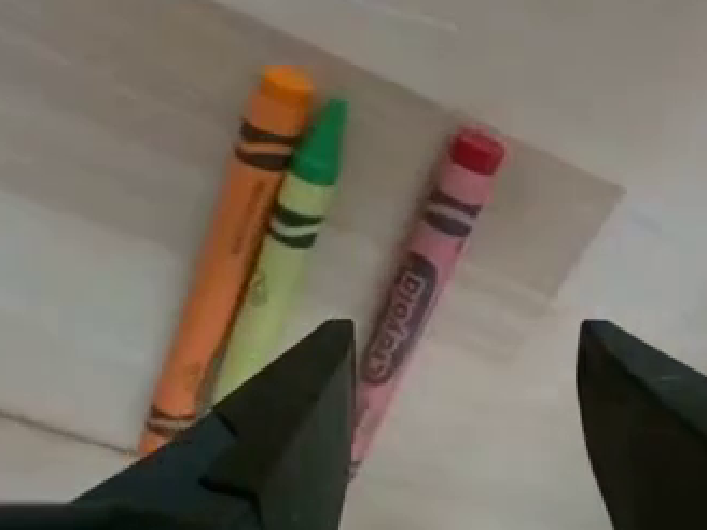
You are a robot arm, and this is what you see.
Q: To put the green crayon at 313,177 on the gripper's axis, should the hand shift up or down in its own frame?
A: up
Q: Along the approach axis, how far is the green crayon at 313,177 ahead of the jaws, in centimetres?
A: about 1.9 cm
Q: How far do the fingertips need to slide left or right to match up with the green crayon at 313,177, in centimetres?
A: 2.9 cm to the left
